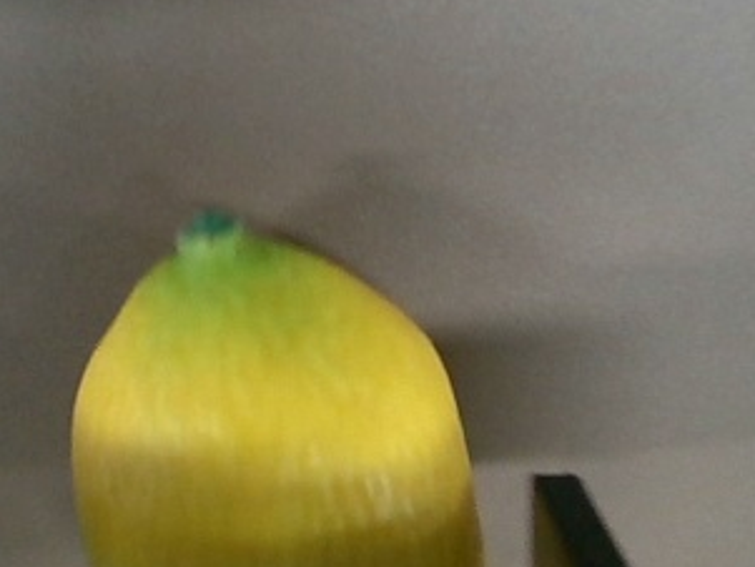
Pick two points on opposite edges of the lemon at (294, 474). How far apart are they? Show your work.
True span: about 5.9 cm
Endpoints: (73, 474), (470, 474)
Span in the image = 470 - 73 = 397 px
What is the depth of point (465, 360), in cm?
17.1
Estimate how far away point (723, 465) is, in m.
0.178
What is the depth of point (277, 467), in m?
0.128
